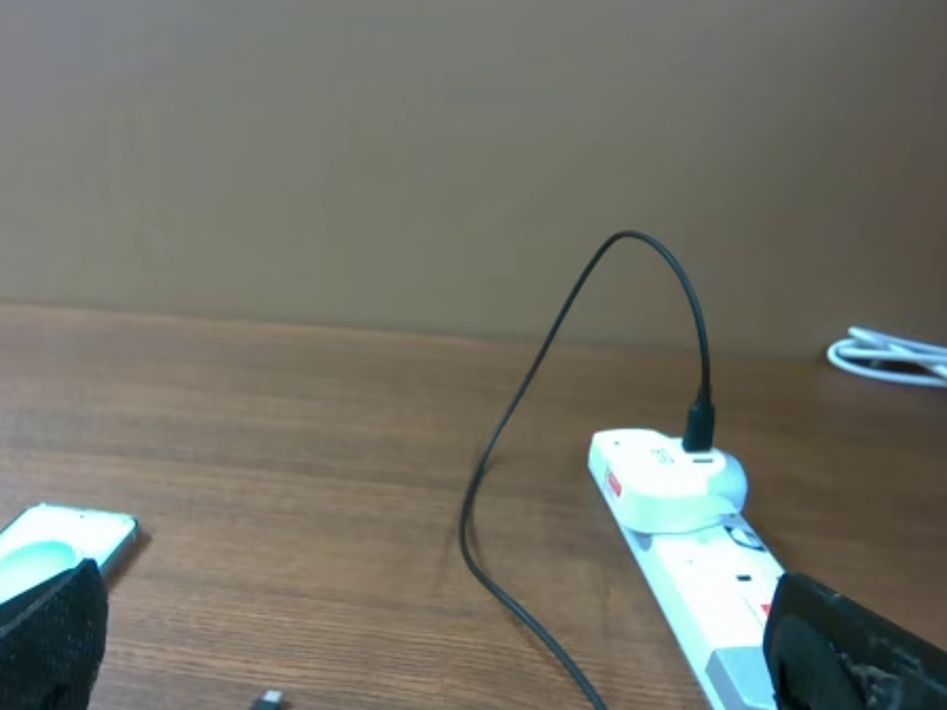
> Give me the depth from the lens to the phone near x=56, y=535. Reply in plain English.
I'd say 36.2 cm.
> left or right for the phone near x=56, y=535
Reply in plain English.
That's left.
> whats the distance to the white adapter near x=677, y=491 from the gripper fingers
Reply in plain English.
roughly 29.0 cm
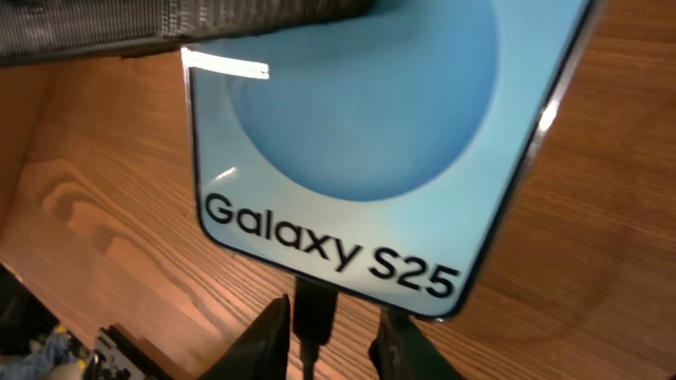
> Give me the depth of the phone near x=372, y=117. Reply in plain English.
I'd say 6.5 cm.
